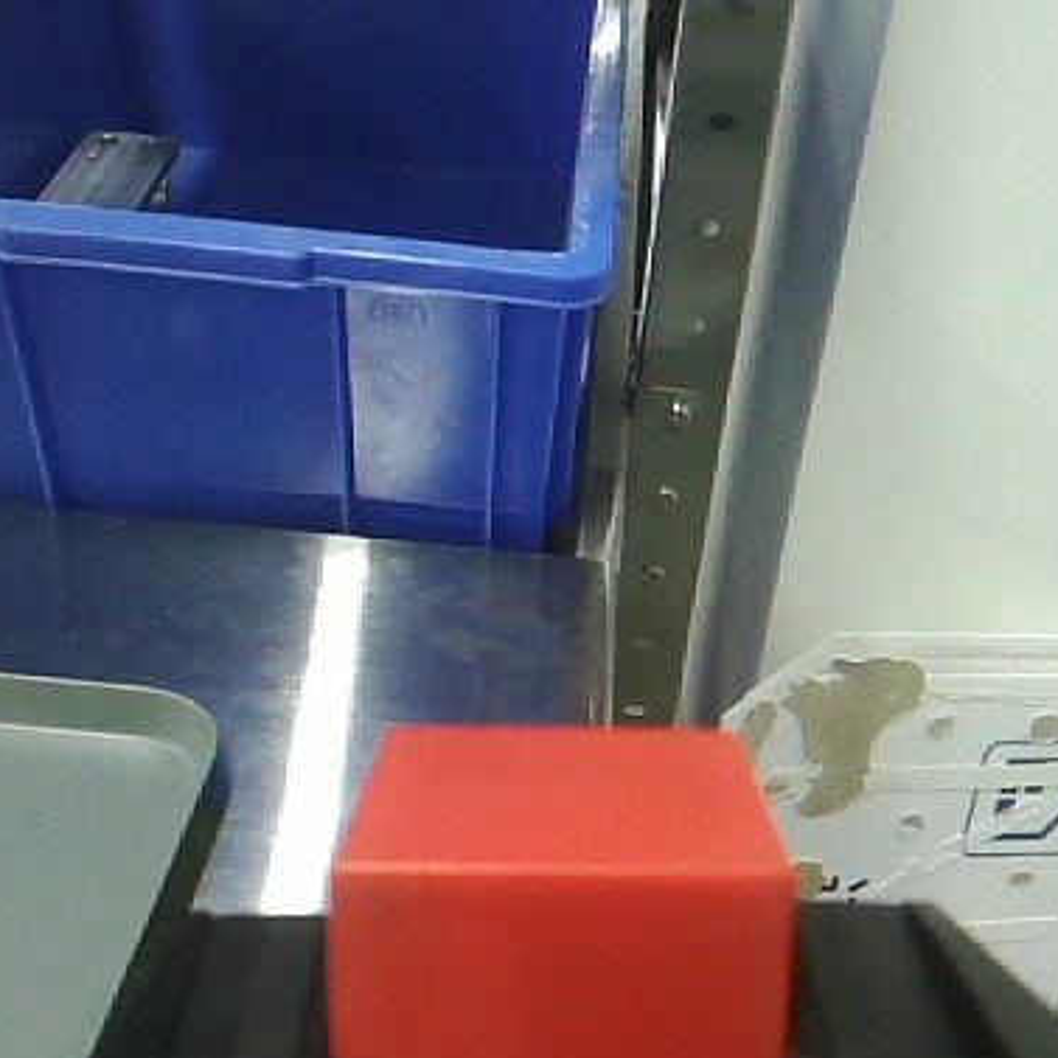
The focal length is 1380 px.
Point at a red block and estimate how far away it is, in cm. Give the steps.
Pixel: (562, 919)
Opposite edges: (328, 997), (786, 1003)
Apparent size = √((786 - 328)² + (1003 - 997)²) = 458 px
Physical size ≈ 3.3 cm
Distance = focal length × physical size / apparent size = 1380 × 3.3 / 458 = 9.9 cm
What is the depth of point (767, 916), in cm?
9.8
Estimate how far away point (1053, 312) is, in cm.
76.4
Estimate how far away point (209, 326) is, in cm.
55.7
